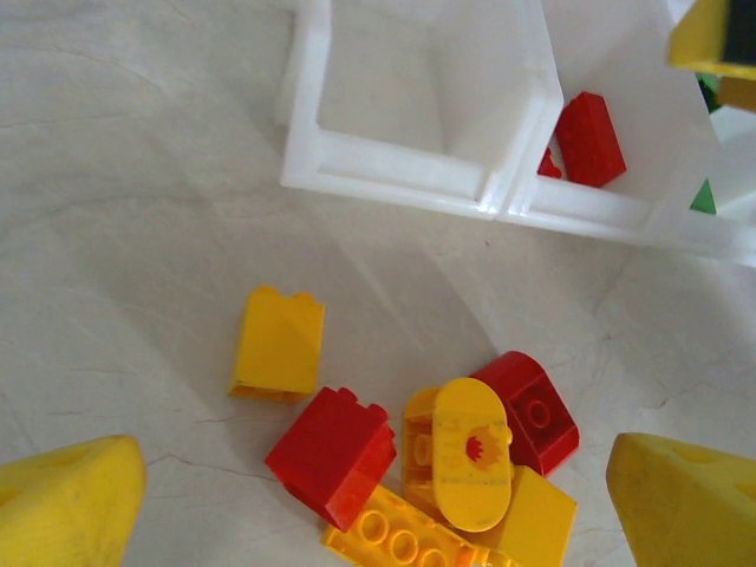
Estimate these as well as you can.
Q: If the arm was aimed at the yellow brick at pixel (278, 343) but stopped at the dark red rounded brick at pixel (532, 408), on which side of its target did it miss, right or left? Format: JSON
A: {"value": "right"}
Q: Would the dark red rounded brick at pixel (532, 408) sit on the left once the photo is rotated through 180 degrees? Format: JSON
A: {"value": "yes"}
